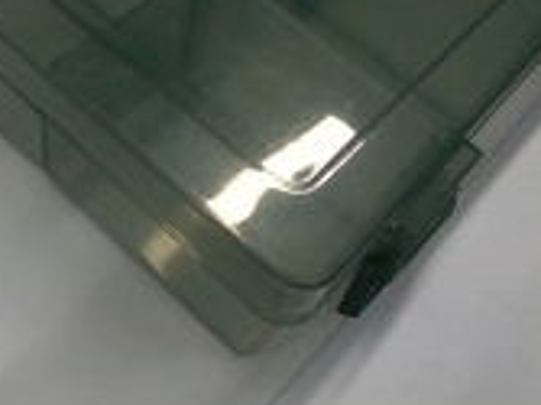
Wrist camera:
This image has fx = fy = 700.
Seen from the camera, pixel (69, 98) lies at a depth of 4.9 inches.
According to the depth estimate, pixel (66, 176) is 6.1 inches from the camera.
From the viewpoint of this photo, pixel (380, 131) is 5.4 inches away.
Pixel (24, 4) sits 5.2 inches from the camera.
